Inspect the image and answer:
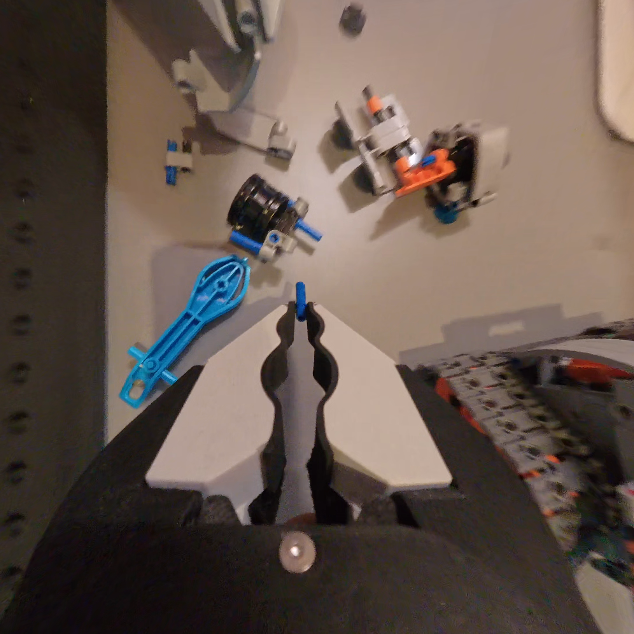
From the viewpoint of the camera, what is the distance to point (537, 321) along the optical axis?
0.721 feet

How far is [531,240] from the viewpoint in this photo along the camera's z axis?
0.746 ft

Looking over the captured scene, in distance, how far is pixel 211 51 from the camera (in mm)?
128

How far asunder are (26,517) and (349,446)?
15.7 centimetres

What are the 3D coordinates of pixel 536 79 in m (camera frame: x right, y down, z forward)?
(0.157, -0.169, 0.246)

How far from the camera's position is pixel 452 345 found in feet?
0.67

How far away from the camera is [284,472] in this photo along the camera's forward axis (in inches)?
6.72

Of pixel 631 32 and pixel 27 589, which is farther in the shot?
pixel 631 32

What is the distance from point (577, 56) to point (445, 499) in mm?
345

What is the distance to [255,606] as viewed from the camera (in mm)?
41

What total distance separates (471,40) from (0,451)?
0.37m

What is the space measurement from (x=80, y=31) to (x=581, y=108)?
32.8cm

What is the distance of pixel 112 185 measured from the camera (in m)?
0.17

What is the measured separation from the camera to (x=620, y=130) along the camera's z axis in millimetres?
252

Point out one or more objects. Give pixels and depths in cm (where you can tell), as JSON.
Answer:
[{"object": "grey-orange sub-assembly", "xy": [424, 156], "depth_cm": 20.6}, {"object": "small grey-blue connector", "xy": [176, 160], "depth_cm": 17.4}, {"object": "small blue pin", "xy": [300, 301]}, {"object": "black wheel assembly", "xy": [263, 212], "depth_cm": 16.0}]

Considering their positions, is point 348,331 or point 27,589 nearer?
point 27,589

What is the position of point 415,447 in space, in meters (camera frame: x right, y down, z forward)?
(0.022, 0.030, 0.070)

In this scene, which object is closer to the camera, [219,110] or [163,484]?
[163,484]
